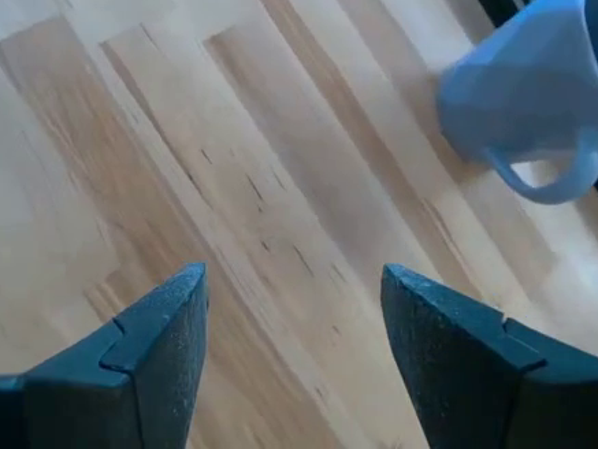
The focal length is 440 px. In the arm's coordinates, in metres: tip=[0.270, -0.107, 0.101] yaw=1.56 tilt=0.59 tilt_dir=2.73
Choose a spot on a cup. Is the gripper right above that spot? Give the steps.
Cup: at (569, 85)
Going straight down, the gripper lands at: (220, 281)
Error right in the image ≈ 0.133 m
Error up in the image ≈ 0.082 m
Image right, in the arm's axes = (cos(yaw), sin(yaw)) = (cos(1.56), sin(1.56)) = (0.011, 1.000)
Image up, in the arm's axes = (-sin(yaw), cos(yaw)) = (-1.000, 0.011)
Move = error right * image right + error up * image up = 0.133 * (0.011, 1.000) + 0.082 * (-1.000, 0.011) = (-0.081, 0.134) m
Goal = tip + move = (0.270, -0.107) + (-0.081, 0.134) = (0.189, 0.027) m
Length of the move = sqrt((-0.081)^2 + 0.134^2) = 0.157 m
Lined up (within 0.02 m)? 0.157 >= 0.02, so no
